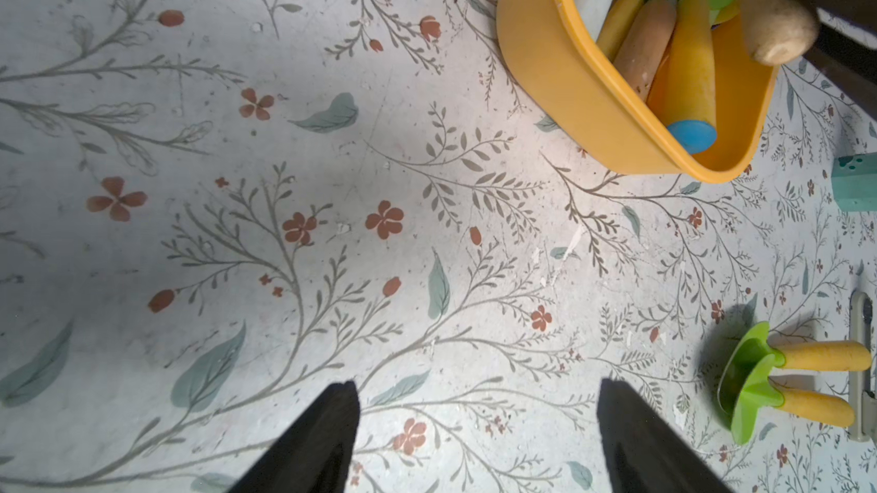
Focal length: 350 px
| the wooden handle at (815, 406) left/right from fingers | Right 30.4 cm |
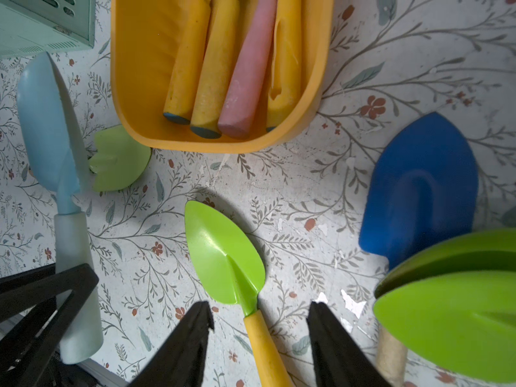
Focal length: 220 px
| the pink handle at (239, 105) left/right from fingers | Left 1.7 cm |
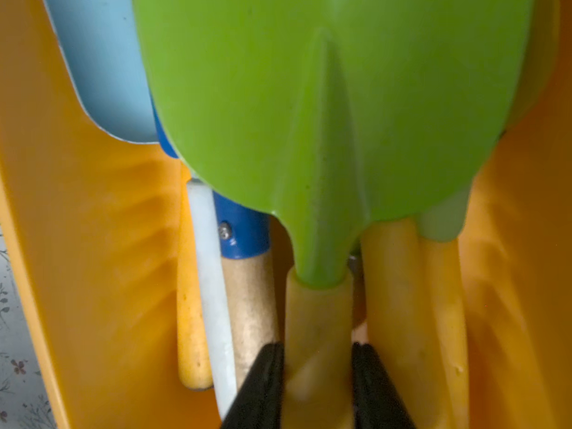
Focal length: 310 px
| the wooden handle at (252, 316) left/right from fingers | Left 2.4 cm |
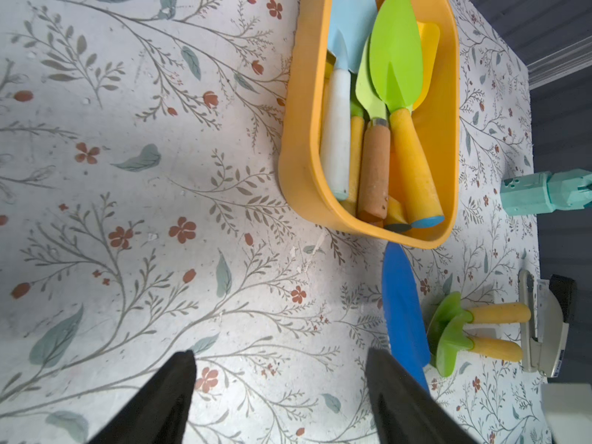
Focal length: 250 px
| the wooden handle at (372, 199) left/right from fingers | Right 7.6 cm |
